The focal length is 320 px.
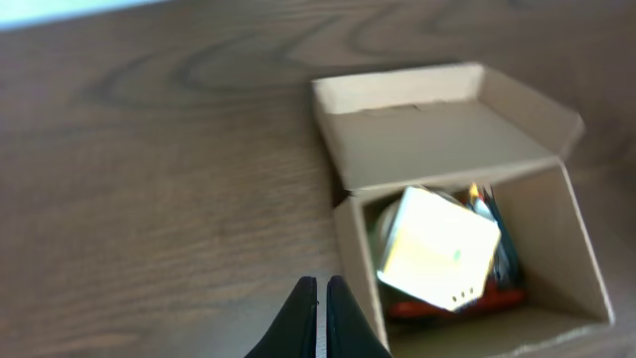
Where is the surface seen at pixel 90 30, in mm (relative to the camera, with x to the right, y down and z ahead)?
(-257, -167, 356)

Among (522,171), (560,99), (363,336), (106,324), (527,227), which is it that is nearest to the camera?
(363,336)

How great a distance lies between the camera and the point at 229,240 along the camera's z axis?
0.326 m

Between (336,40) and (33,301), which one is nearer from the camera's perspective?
(33,301)

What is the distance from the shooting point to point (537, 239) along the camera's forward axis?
12.30 inches

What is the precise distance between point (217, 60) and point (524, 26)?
15.87 inches

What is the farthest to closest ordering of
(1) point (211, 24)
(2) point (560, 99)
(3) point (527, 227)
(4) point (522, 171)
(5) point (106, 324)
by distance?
1. (2) point (560, 99)
2. (1) point (211, 24)
3. (3) point (527, 227)
4. (5) point (106, 324)
5. (4) point (522, 171)

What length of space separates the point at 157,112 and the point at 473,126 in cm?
33.3

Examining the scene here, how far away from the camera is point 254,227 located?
1.089 feet

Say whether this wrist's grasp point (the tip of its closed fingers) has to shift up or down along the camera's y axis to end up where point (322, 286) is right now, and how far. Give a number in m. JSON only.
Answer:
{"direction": "down", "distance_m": 0.075}

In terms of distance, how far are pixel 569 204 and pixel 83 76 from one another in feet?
1.612

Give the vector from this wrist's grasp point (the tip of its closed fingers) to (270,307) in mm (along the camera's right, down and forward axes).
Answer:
(-48, 92, 222)

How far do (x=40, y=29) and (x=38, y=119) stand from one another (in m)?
0.106

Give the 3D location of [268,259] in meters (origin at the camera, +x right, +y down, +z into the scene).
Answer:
(-0.053, 0.080, 0.327)

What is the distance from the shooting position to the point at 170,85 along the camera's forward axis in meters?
0.353

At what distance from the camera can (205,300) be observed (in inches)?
12.25

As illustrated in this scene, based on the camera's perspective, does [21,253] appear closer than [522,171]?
No

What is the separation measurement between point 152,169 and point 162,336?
163mm

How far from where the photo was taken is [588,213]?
38.1 centimetres

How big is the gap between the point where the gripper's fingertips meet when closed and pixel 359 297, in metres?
0.188

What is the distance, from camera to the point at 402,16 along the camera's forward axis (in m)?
0.409

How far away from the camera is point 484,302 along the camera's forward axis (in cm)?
32.7

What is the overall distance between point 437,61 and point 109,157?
15.39 inches

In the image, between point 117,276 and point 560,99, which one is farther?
point 560,99

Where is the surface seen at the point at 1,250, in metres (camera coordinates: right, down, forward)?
(-0.299, 0.066, 0.300)

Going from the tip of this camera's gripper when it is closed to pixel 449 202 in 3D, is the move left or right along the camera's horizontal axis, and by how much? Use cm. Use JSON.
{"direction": "right", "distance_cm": 10.6}

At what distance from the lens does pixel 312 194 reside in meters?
0.346
